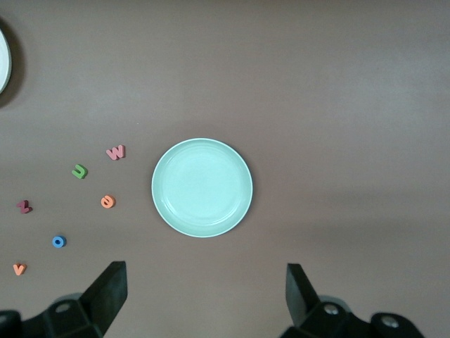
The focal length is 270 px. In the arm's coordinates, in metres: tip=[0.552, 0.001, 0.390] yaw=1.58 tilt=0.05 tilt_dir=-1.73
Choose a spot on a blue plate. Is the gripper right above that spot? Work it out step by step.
Blue plate: at (202, 186)
Spot straight below the gripper: (228, 178)
Error right in the image ≈ -0.055 m
Error up in the image ≈ -0.014 m
Image right, in the arm's axes = (cos(yaw), sin(yaw)) = (cos(1.58), sin(1.58)) = (-0.009, 1.000)
Image up, in the arm's axes = (-sin(yaw), cos(yaw)) = (-1.000, -0.009)
Move = error right × image right + error up × image up = -0.055 × (-0.009, 1.000) + (-0.014) × (-1.000, -0.009) = (0.014, -0.055) m
Target = tip + move = (0.552, 0.001) + (0.014, -0.055) = (0.566, -0.054) m
Distance to move = √(0.014² + (-0.055)²) = 0.057 m
Lined up (within 0.02 m)? 0.057 ≥ 0.02, so no
